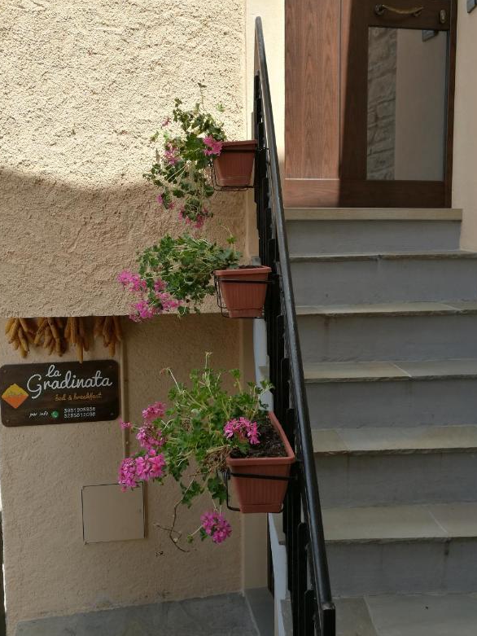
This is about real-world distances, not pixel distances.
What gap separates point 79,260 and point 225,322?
1586 mm

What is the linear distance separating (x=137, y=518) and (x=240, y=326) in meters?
1.54

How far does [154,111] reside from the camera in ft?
8.98

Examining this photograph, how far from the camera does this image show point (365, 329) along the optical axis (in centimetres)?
253

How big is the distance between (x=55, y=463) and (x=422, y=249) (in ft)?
9.29

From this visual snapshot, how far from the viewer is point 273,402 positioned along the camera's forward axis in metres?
2.08

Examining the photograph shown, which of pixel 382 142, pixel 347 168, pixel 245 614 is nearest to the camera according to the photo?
pixel 347 168

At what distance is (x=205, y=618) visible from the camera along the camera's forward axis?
4135 millimetres

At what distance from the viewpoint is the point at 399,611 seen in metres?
1.86

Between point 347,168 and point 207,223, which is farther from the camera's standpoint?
point 347,168

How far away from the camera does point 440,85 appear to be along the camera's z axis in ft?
12.1

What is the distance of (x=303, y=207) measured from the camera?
3.35 metres

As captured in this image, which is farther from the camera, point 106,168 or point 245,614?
point 245,614

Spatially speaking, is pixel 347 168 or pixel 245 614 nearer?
pixel 347 168

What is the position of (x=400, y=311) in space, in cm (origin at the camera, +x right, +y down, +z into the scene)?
(67, -3, 251)

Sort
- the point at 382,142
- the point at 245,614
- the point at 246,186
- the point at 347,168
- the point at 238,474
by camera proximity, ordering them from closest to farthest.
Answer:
1. the point at 238,474
2. the point at 246,186
3. the point at 347,168
4. the point at 245,614
5. the point at 382,142

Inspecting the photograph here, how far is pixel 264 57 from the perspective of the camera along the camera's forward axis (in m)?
2.30

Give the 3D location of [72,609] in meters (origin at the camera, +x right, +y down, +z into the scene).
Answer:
(-1.16, 2.03, 4.20)

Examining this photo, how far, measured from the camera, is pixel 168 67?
272cm

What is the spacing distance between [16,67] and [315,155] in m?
1.61

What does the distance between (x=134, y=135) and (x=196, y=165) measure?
388 mm

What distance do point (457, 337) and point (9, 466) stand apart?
3087 mm

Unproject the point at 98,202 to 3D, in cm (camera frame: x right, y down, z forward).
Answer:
(-65, -54, 276)
